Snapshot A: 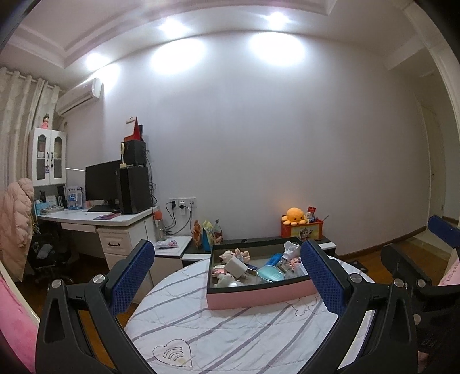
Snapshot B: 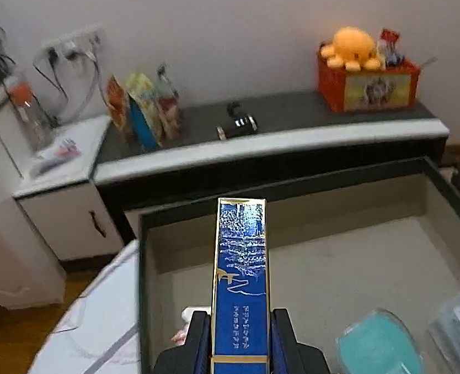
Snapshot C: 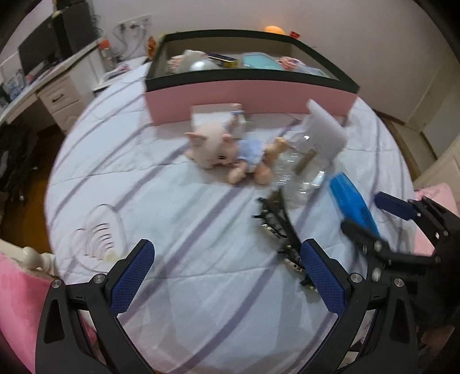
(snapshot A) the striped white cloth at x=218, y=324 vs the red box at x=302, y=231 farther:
red box
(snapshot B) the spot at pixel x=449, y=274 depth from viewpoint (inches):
9.9
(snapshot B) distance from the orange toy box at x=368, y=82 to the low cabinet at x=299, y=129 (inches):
11.5
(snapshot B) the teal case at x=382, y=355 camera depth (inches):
7.1
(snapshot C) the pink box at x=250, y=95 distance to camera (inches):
6.8
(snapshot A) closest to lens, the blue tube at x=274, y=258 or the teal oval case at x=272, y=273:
teal oval case
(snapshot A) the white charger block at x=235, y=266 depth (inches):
16.4
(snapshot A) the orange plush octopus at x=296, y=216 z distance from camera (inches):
50.8
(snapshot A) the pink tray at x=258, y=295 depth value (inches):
12.1
